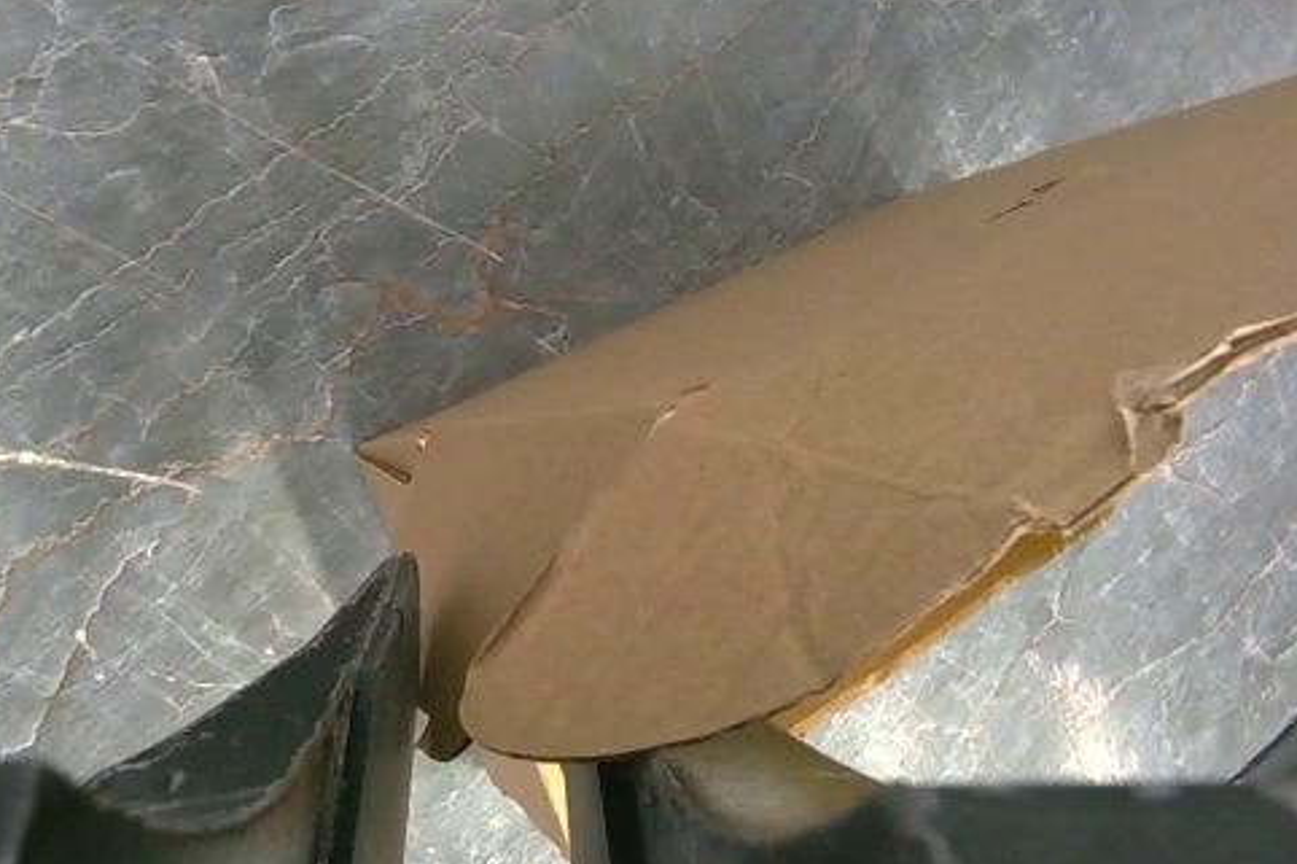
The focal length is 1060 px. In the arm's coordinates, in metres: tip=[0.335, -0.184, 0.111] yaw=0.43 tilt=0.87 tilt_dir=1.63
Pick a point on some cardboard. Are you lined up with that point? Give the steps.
Cardboard: pixel (709, 520)
Where the gripper would land, going straight down: (318, 498)
Offset right in the image ≈ 0.005 m
Offset up in the image ≈ 0.015 m (measured in the arm's xy plane; from this camera angle, the point appears below the landing spot)
Image right, in the arm's axes = (cos(yaw), sin(yaw)) = (cos(0.43), sin(0.43)) = (0.909, 0.417)
Image up, in the arm's axes = (-sin(yaw), cos(yaw)) = (-0.417, 0.909)
Move = offset right × image right + offset up × image up = 0.005 × (0.909, 0.417) + 0.015 × (-0.417, 0.909) = (-0.002, 0.016) m
Target = tip + move = (0.335, -0.184) + (-0.002, 0.016) = (0.333, -0.168) m
Length of the move = √((-0.002)² + 0.016²) = 0.016 m
Lined up (within 0.02 m)? 0.016 < 0.02, so yes
